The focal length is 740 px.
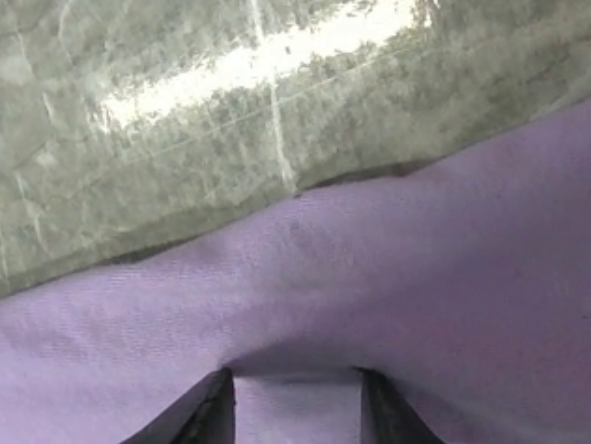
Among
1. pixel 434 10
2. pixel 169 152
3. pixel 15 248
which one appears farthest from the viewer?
pixel 15 248

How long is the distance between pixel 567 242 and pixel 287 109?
0.055 meters

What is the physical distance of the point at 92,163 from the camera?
0.514 ft

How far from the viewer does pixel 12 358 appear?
0.588ft

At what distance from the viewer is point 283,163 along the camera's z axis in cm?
14.0

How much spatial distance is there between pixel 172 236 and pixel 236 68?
3.8 centimetres

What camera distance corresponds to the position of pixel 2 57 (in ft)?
0.514

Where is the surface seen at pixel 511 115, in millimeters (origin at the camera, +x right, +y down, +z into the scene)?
(36, -17, 122)

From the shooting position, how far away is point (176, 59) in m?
0.142

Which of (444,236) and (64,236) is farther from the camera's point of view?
(64,236)

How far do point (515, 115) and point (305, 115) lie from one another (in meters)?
0.037

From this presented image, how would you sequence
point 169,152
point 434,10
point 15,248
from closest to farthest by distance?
1. point 434,10
2. point 169,152
3. point 15,248

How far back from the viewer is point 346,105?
13.2 cm

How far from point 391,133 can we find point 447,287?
30mm

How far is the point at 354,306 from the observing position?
14.2 centimetres

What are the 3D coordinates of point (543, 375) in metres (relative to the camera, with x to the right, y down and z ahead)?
(0.046, 0.028, 0.131)

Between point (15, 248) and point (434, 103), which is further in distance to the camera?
point (15, 248)

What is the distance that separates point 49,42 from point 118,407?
82 millimetres

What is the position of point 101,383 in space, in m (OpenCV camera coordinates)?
(-0.045, 0.038, 0.171)

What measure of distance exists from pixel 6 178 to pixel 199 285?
51mm

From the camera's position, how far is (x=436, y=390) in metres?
0.141

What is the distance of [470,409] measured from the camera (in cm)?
13.9

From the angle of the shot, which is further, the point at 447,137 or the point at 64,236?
the point at 64,236
